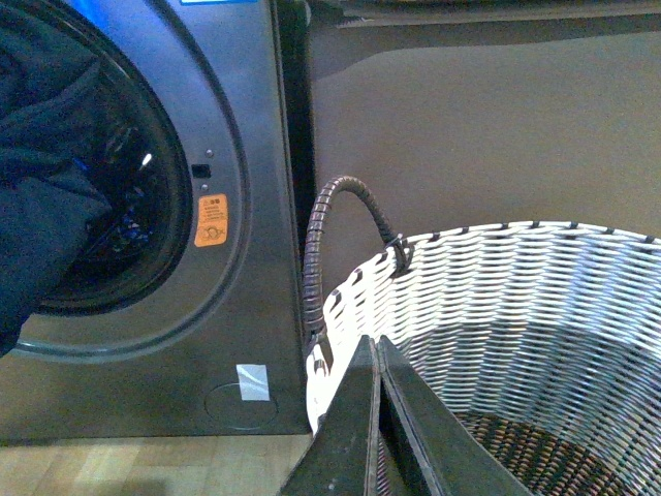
distance camera the point at column 79, row 334
Use a full sentence. Answer: The point at column 79, row 334 sits 545 mm from the camera.
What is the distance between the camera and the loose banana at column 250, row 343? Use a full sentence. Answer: This image doesn't seem to have a loose banana in it.
Locate a washing machine with one point. Answer: column 249, row 207
